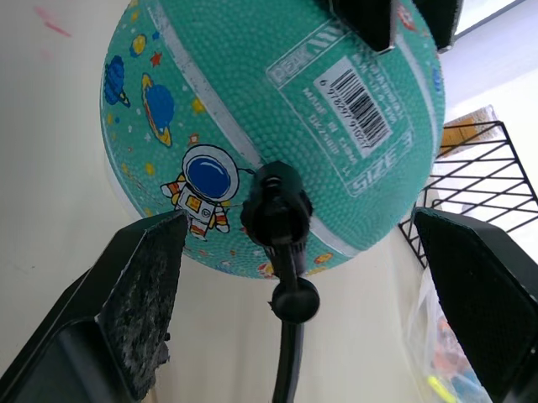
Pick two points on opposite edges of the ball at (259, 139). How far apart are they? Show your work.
Actual size ≈ 13.3 cm
Opposite edges: (104, 139), (440, 139)
Size in pixels = 440 - 104 = 336 px
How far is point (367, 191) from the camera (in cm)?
11.4
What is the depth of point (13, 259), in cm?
14.9
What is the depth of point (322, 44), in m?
0.10
